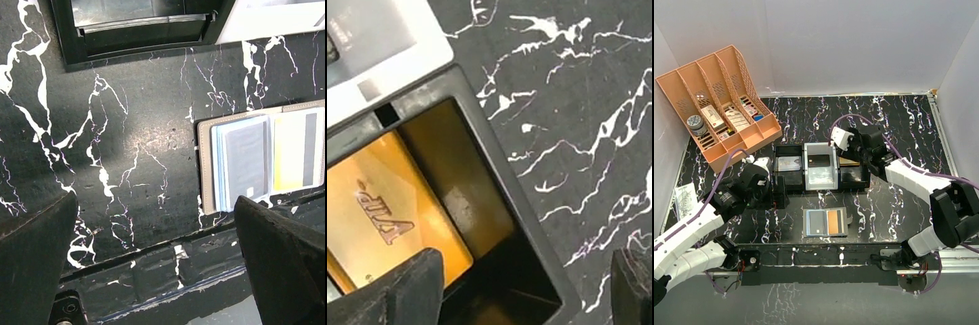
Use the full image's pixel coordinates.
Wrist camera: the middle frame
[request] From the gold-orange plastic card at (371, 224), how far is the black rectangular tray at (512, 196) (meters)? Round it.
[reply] ~0.07 meters.
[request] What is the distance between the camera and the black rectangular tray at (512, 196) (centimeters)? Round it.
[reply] ~20 centimeters.
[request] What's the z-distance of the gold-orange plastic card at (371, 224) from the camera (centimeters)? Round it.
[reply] ~23 centimeters.
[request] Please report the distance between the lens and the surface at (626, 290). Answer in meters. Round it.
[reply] ~0.11 meters.
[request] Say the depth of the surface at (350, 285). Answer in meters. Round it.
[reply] ~0.23 meters.
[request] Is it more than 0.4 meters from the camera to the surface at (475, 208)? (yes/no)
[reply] No.
